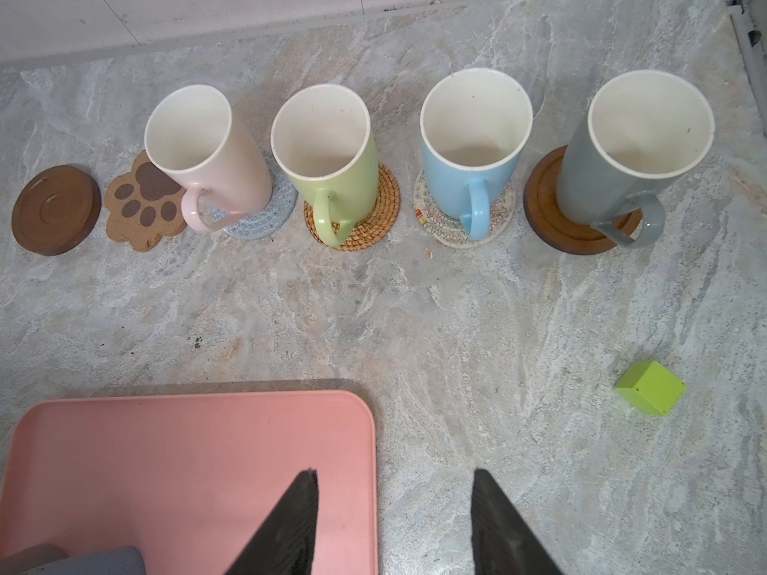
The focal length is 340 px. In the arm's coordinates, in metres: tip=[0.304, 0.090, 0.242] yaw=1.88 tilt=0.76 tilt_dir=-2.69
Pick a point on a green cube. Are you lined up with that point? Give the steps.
Green cube: pixel (650, 388)
Spot straight below the gripper: (423, 426)
Error right in the image ≈ 0.185 m
Error up in the image ≈ 0.032 m
Image right, in the arm's axes = (cos(yaw), sin(yaw)) = (cos(1.88), sin(1.88)) = (-0.304, 0.953)
Image up, in the arm's axes = (-sin(yaw), cos(yaw)) = (-0.953, -0.304)
Move = error right × image right + error up × image up = 0.185 × (-0.304, 0.953) + 0.032 × (-0.953, -0.304) = (-0.087, 0.167) m
New position = tip + move = (0.304, 0.090) + (-0.087, 0.167) = (0.217, 0.257) m
Length of the move = √((-0.087)² + 0.167²) = 0.188 m
Lined up (within 0.02 m)? 0.188 ≥ 0.02, so no
